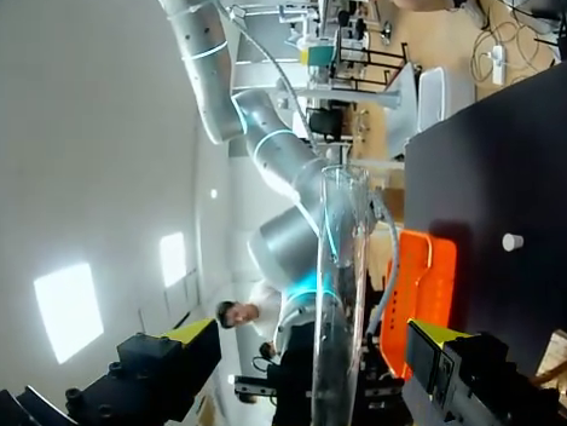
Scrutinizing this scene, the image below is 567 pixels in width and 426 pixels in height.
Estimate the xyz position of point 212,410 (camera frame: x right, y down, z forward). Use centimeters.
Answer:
(-132.8, 331.0, 330.4)

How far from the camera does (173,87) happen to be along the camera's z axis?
2.906 meters

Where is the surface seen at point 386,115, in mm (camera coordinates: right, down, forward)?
(1075, -1066, 2466)

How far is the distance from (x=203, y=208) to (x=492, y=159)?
4084 mm

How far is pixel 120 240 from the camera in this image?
2026 mm

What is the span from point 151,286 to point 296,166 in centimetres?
271.3

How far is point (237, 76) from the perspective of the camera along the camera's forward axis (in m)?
5.402

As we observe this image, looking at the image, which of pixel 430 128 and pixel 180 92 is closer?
pixel 430 128

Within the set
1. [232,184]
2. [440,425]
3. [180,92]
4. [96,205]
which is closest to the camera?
[440,425]

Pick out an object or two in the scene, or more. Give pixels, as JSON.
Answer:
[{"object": "tube", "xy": [335, 265]}]

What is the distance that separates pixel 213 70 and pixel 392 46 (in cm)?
290.7

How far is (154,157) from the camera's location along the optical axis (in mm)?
2654

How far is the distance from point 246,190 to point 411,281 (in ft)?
16.570

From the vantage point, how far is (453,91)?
1087 mm

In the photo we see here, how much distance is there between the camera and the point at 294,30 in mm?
4487

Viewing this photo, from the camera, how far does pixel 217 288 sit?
4.486m

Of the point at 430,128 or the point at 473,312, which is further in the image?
the point at 430,128

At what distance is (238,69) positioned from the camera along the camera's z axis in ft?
17.690
